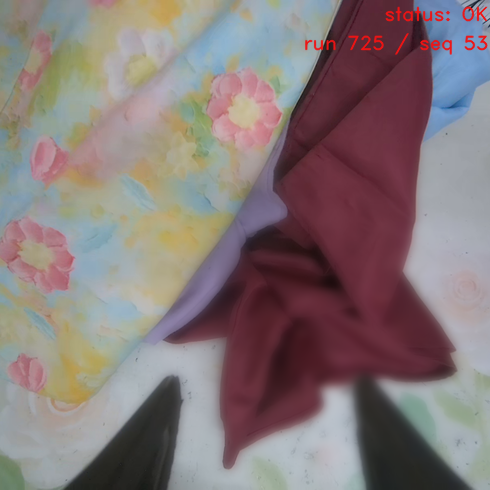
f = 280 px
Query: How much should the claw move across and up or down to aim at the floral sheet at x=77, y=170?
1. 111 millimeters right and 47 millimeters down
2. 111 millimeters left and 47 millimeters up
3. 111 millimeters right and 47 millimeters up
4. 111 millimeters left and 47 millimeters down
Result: 2
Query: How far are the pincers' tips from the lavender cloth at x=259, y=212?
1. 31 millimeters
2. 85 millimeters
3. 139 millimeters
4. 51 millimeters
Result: 3
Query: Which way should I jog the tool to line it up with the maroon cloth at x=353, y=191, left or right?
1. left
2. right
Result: 2
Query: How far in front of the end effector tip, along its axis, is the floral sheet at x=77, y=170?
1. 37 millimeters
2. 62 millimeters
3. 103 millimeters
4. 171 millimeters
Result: 3
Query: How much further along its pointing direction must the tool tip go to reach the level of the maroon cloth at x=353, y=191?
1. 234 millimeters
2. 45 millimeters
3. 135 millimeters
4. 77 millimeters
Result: 3
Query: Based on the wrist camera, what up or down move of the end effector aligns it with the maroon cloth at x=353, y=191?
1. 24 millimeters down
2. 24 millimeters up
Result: 2
